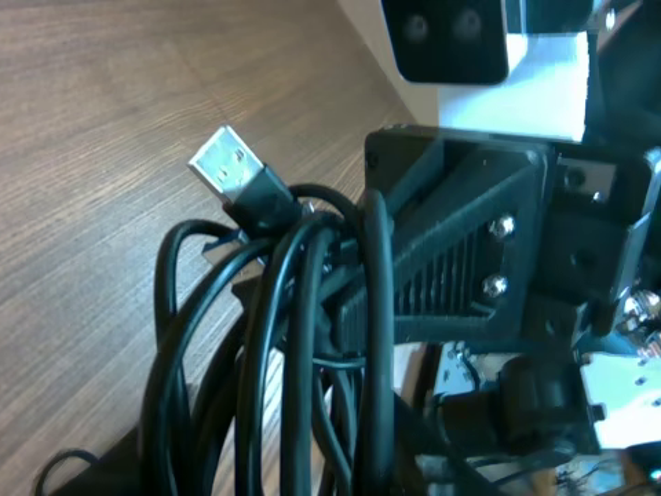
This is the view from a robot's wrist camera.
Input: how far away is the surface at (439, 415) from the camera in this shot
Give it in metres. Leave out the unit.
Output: 0.465
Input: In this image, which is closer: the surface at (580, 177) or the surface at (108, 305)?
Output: surface at (580, 177)
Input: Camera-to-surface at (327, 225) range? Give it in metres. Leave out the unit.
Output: 0.099
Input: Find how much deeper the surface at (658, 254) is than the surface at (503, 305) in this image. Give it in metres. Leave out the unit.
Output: 0.027
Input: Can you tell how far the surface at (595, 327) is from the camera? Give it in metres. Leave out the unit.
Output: 0.156
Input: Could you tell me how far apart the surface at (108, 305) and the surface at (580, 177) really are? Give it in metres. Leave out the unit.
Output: 0.262
